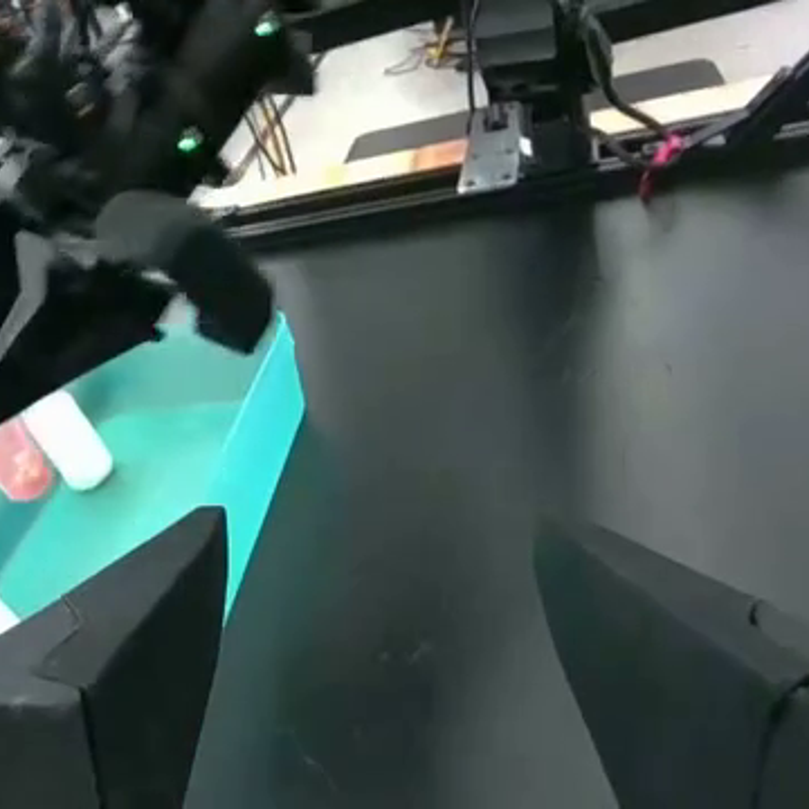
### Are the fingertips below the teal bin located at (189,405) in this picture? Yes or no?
yes

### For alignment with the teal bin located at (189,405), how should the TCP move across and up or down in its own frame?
10.5 cm left, then 12.0 cm down

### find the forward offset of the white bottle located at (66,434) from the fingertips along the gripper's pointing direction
approx. 33.6 cm

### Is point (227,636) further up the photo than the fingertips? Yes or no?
no

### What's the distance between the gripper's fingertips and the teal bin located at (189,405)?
approx. 42.9 cm

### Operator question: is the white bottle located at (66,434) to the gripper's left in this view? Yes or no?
yes

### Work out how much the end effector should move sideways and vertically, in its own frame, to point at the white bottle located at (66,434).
17.3 cm left, then 11.8 cm down

